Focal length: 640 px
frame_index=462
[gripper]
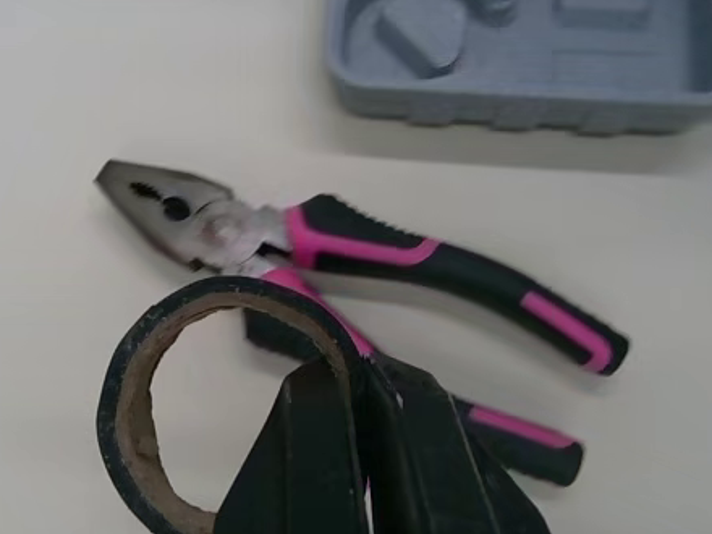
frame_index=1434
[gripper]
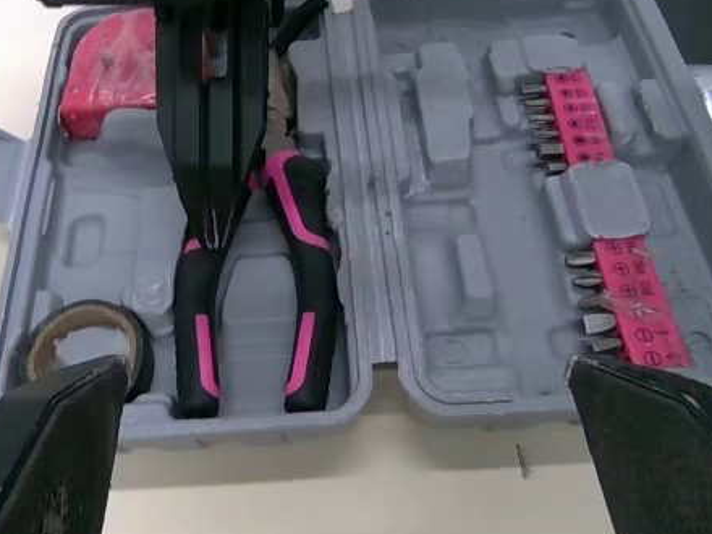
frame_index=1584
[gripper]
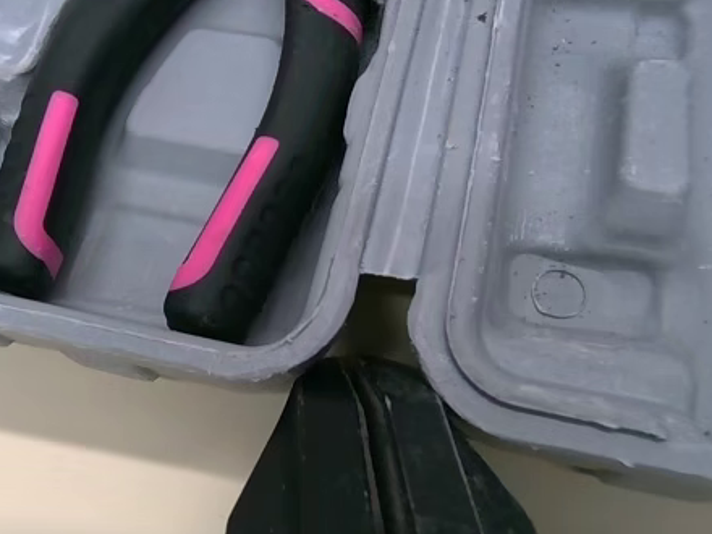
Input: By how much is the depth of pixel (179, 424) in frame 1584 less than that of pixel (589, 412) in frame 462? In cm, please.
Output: 8.2 cm
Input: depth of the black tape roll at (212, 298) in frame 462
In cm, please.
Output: 8.7 cm
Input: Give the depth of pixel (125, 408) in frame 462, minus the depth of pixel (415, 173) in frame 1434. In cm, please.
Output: -16.0 cm
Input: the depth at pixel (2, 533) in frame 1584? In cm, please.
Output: 8.9 cm
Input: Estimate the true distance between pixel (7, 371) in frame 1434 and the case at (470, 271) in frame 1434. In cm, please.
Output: 15.7 cm
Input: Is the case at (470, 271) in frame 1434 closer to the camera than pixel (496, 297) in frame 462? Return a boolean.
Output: false
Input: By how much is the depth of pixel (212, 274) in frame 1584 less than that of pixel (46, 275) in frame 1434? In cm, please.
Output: 13.4 cm
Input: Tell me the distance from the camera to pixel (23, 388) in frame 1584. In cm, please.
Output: 9.7 cm
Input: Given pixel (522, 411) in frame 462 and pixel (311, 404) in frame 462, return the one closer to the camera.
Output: pixel (311, 404) in frame 462
